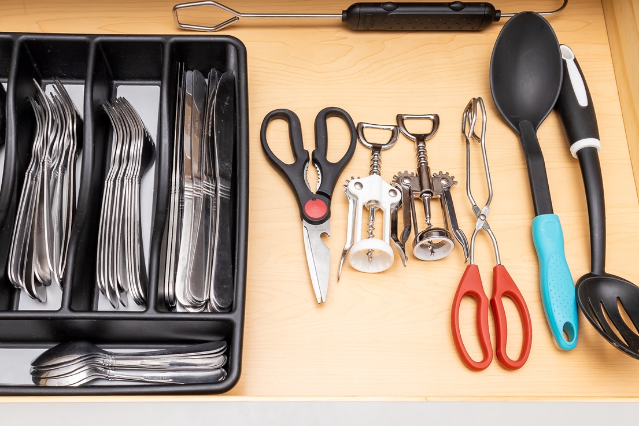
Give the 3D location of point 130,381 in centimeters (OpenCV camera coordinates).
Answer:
(-17, 16, 58)

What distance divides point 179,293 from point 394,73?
379mm

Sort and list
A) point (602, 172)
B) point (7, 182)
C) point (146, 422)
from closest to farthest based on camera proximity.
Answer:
1. point (146, 422)
2. point (7, 182)
3. point (602, 172)

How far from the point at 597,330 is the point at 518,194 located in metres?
0.17

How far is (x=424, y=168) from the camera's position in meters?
0.70

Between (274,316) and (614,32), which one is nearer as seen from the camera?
(274,316)

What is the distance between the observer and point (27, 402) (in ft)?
1.56

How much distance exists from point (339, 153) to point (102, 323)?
316mm

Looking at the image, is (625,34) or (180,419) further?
(625,34)

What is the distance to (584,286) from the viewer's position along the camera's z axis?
638 millimetres

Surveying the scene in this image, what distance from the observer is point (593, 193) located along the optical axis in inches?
26.8

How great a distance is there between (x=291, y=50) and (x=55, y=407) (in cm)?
50

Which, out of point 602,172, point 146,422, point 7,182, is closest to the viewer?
point 146,422

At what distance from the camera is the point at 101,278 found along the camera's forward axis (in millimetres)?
609

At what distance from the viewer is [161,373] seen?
0.57 meters

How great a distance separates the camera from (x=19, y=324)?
0.56 m

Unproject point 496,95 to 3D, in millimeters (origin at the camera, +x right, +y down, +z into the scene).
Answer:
(206, -137, 746)

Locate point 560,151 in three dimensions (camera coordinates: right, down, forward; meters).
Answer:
(0.28, -0.07, 0.74)

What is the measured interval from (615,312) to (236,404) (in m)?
0.38

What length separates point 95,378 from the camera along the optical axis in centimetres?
57

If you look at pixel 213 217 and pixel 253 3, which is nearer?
pixel 213 217

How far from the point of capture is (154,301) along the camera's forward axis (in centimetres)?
57

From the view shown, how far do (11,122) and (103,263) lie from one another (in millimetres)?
180
